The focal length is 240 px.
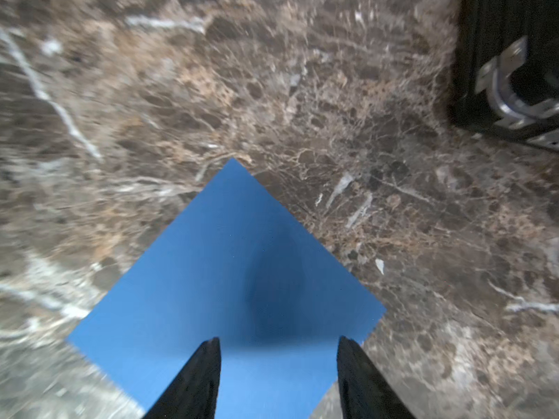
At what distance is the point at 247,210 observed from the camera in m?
0.13

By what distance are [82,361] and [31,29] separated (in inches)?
6.43

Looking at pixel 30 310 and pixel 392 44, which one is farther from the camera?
pixel 392 44

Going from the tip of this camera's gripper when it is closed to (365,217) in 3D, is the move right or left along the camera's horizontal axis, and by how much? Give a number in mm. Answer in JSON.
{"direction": "right", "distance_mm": 52}

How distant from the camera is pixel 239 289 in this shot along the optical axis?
0.415ft

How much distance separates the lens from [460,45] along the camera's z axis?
0.16 m

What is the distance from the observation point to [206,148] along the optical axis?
0.13 metres

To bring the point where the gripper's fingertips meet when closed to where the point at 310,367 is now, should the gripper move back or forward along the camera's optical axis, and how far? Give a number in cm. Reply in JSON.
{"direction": "forward", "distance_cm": 3.4}

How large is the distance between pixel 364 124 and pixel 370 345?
0.12m

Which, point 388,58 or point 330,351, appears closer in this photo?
point 330,351

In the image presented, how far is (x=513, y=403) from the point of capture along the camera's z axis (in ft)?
0.47

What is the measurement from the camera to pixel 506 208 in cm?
15.5

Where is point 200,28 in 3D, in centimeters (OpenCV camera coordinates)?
(-4.6, -9.8, 13.7)

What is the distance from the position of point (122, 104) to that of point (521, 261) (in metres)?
0.26

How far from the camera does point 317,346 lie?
129mm

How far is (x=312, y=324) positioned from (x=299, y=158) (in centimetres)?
8.8

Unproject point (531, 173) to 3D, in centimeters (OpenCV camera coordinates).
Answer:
(16.7, -2.2, 15.9)

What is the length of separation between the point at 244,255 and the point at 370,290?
76 mm

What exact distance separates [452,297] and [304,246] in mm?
97

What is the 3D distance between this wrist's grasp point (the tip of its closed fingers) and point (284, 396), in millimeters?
51

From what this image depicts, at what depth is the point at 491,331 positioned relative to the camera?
0.14 meters

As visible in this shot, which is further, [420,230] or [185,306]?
[420,230]

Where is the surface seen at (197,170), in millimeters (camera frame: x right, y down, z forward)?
(-45, -20, 130)

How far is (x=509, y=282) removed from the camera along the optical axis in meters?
0.15

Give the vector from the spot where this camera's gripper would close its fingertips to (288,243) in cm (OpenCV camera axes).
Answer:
(0.6, -3.5, 3.9)
